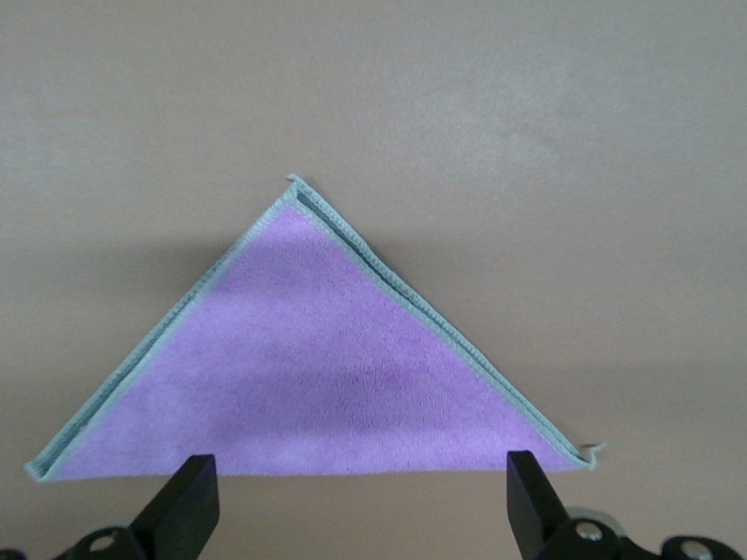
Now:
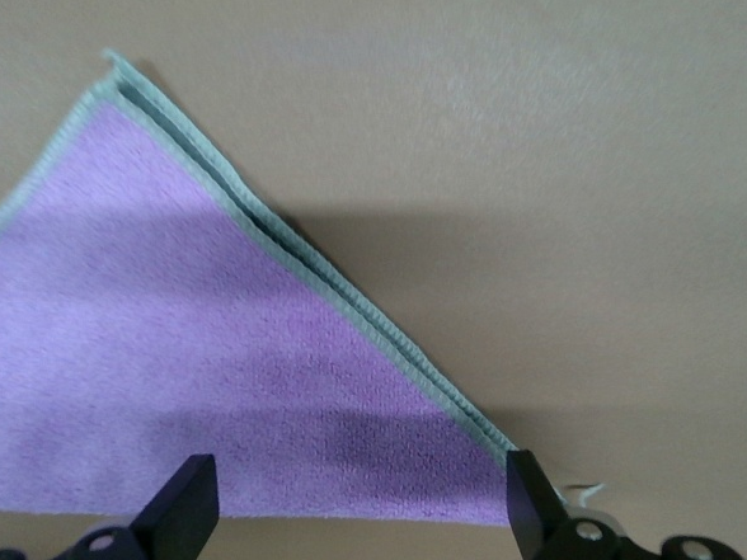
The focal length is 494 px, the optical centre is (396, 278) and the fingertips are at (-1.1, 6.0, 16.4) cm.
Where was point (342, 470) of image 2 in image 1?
[434, 438]
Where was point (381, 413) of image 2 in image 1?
[460, 398]
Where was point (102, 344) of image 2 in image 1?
[273, 358]
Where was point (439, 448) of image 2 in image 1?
[498, 421]
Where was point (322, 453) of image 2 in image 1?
[420, 427]
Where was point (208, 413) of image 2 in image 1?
[343, 402]
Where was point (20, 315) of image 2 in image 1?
[221, 340]
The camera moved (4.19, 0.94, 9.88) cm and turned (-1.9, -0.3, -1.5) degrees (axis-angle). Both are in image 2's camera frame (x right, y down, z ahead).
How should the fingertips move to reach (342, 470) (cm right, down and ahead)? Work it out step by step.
In image 1: (434, 438)
Lens distortion: small
With the camera's turn undone = (434, 438) rotated by (1.9, 0.3, 1.5) degrees = (432, 421)
Parallax in x = 432 - 342 = 90 px
Pixels from centre = 432 - 396 = 36 px
Depth = (focal length * move right - pixels from centre * move ahead) / parallax = (494 * 4.19 - 36 * 9.88) / 90 = (2069.86 - 355.68) / 90 = 1714.18 / 90 = 19.0 cm
Right of the camera = (x - centre x) * depth / focal length = (342 - 396) * 19.0 / 494 = -2.1 cm
Down from the camera = (y - centre y) * depth / focal length = (470 - 278) * 19.0 / 494 = 7.4 cm
Offset = (right, down, depth) - fingertips = (-2.1, 7.4, 19.0) - (-1.1, 6.0, 16.4) = (-1.0, 1.4, 2.6) cm
Between the fingers? no
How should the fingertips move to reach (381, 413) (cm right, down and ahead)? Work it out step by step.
In image 1: (460, 398)
Lens distortion: small
With the camera's turn undone = (460, 398) rotated by (1.9, 0.3, 1.5) degrees = (459, 383)
Parallax in x = 459 - 381 = 78 px
Pixels from centre = 459 - 396 = 63 px
Depth = (focal length * move right - pixels from centre * move ahead) / parallax = (494 * 4.19 - 63 * 9.88) / 78 = (2069.86 - 622.44) / 78 = 1447.42 / 78 = 18.6 cm
Right of the camera = (x - centre x) * depth / focal length = (381 - 396) * 18.6 / 494 = -0.6 cm
Down from the camera = (y - centre y) * depth / focal length = (413 - 278) * 18.6 / 494 = 5.1 cm
Offset = (right, down, depth) - fingertips = (-0.6, 5.1, 18.6) - (-1.1, 6.0, 16.4) = (0.5, -0.9, 2.2) cm
Between the fingers? no
